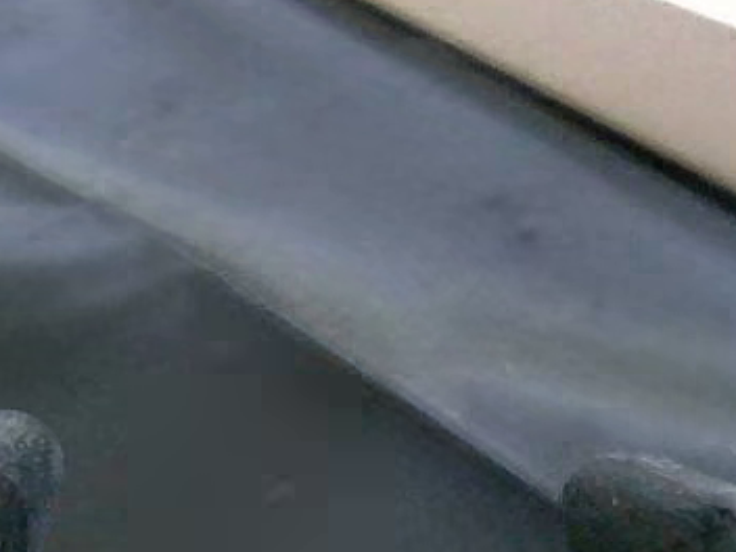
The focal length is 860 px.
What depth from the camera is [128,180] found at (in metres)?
0.209

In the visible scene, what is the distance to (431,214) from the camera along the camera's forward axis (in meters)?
0.199

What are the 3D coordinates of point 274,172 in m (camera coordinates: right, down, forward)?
(-0.023, -0.025, 0.213)

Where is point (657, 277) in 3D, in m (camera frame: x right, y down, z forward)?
(0.057, 0.001, 0.179)

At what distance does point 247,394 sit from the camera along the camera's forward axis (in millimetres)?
157

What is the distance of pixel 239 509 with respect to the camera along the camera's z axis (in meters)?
0.138

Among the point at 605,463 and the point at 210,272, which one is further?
the point at 210,272

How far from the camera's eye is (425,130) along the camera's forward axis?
0.737 feet

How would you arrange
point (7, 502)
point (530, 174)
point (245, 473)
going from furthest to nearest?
point (530, 174) → point (245, 473) → point (7, 502)

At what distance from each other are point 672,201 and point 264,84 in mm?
114

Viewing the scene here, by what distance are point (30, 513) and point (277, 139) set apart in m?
0.153

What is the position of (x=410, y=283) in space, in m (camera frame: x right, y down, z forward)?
(0.008, 0.002, 0.178)

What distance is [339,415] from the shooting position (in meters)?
0.153

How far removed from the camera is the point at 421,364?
6.25 inches

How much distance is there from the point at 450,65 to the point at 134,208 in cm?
10.0

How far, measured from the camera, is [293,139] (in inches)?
8.86

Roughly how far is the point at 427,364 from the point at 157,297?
0.191 ft

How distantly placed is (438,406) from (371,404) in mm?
12

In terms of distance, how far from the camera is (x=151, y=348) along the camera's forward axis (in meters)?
0.167

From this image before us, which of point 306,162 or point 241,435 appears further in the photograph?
point 306,162

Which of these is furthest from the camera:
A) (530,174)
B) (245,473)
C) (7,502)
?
(530,174)

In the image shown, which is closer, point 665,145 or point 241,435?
point 241,435
